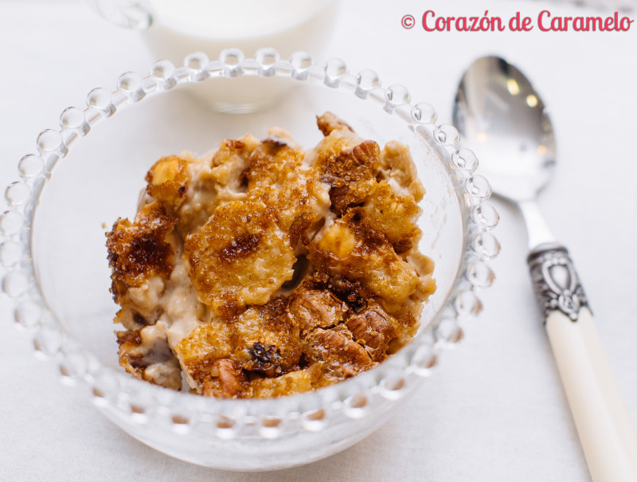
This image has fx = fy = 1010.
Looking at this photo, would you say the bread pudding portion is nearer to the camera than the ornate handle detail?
yes
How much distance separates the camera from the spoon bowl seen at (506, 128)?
13.0 inches
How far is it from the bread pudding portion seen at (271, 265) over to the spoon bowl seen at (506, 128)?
4.6 inches
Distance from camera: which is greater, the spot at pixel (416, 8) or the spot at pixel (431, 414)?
the spot at pixel (416, 8)
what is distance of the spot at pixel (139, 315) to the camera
10.0 inches
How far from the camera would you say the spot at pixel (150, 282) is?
9.8 inches
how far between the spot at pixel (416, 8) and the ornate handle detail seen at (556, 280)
5.0 inches
